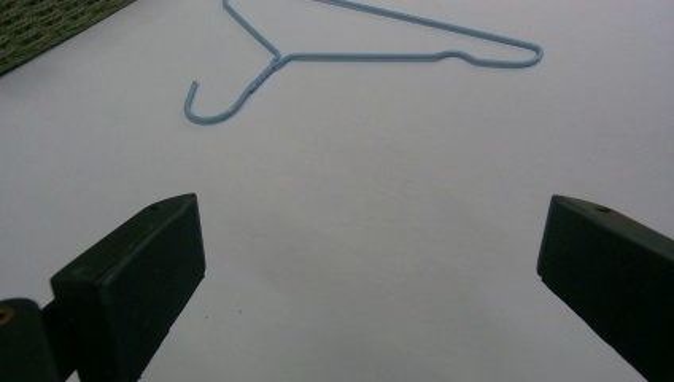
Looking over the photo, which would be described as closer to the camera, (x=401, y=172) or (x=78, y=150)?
(x=401, y=172)

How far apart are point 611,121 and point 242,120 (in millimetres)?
271

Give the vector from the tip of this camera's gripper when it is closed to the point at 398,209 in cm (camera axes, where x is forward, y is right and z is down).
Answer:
(10.5, 3.0, 0.5)

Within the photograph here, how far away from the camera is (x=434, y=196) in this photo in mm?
220

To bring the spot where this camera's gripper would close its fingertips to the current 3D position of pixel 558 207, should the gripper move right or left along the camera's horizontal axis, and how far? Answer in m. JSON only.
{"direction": "right", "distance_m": 0.046}

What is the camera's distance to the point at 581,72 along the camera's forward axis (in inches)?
10.71

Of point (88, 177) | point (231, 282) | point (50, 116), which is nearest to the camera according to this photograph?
point (231, 282)

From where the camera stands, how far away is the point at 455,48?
0.991 ft

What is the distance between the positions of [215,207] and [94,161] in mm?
115

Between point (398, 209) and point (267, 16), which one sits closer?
point (398, 209)

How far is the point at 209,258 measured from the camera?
0.685 ft

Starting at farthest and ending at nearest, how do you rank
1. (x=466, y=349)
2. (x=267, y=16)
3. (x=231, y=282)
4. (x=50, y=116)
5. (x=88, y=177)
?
1. (x=267, y=16)
2. (x=50, y=116)
3. (x=88, y=177)
4. (x=231, y=282)
5. (x=466, y=349)

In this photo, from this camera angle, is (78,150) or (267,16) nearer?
(78,150)

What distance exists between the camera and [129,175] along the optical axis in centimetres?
25.2

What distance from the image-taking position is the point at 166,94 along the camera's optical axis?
30.1cm

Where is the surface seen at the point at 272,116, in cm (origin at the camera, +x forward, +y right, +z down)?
(27.4, -5.0, -5.8)

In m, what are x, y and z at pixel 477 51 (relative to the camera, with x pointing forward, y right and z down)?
(0.298, 0.122, -0.120)

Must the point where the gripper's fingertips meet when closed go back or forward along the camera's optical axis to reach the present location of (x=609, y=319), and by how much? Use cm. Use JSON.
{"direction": "back", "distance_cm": 3.8}

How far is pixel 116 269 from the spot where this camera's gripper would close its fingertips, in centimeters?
7.1

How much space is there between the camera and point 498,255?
7.67 inches

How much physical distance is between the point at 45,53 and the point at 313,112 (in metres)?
0.304

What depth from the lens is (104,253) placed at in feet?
0.207

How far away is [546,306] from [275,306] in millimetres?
142

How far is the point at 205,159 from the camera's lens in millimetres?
254

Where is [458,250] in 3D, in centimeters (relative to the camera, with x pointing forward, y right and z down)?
(19.8, 7.0, 3.5)

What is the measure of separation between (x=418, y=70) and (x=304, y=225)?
169mm

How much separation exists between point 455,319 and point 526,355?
0.116ft
